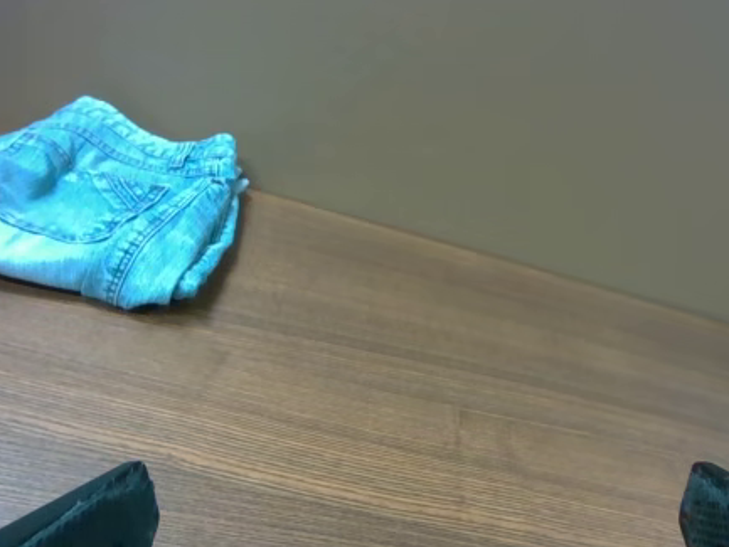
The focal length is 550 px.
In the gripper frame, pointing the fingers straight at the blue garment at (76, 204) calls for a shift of 27.3 cm left and 4.9 cm down.
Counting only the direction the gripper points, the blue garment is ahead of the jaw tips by 34.2 cm.
